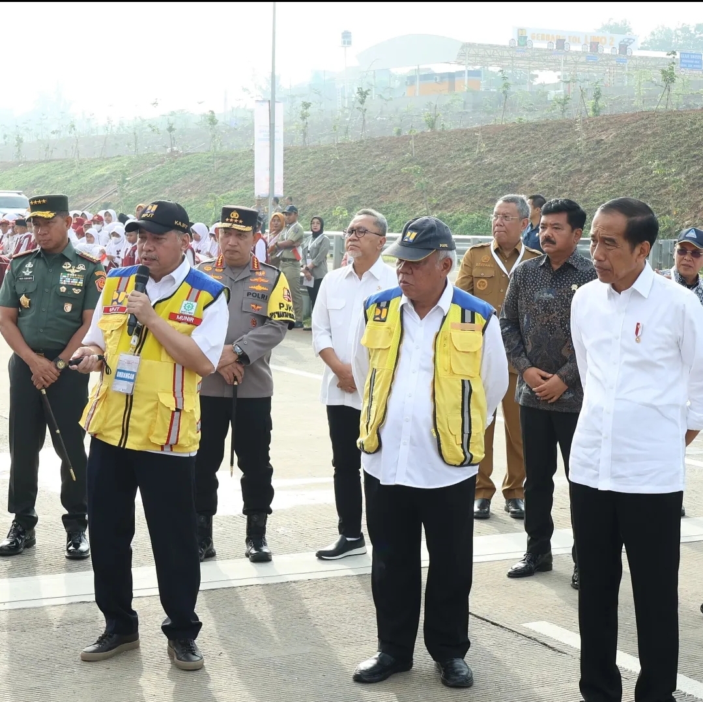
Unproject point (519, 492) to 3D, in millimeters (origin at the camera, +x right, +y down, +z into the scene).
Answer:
(1201, 1013, 7152)

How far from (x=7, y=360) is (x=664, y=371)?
40.4 feet

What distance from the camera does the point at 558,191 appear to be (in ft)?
120

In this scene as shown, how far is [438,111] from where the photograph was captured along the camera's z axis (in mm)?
64375

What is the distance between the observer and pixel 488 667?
454cm

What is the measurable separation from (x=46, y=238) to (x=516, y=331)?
9.52ft

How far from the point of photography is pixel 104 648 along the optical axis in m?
4.52

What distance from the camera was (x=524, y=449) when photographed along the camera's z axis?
597cm

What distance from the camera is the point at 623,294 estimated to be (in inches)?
154

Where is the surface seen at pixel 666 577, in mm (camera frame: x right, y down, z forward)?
(1210, 871, 3850)

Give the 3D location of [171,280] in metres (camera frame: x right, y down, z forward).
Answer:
(-0.82, -0.32, 4.54)

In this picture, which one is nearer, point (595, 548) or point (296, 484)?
point (595, 548)

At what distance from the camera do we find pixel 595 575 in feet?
13.0

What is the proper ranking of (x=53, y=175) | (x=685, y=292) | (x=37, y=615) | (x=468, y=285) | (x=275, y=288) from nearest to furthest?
(x=685, y=292) → (x=37, y=615) → (x=275, y=288) → (x=468, y=285) → (x=53, y=175)

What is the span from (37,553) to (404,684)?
274 cm

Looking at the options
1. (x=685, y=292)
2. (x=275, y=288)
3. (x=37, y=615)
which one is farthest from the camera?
(x=275, y=288)

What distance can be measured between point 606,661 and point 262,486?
2.67m

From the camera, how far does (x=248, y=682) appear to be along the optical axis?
434 cm

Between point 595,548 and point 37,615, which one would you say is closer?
point 595,548

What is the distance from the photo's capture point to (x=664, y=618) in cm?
386

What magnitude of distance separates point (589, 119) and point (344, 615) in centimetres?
4015

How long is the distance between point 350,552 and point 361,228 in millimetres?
1980

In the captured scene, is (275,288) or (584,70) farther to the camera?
(584,70)
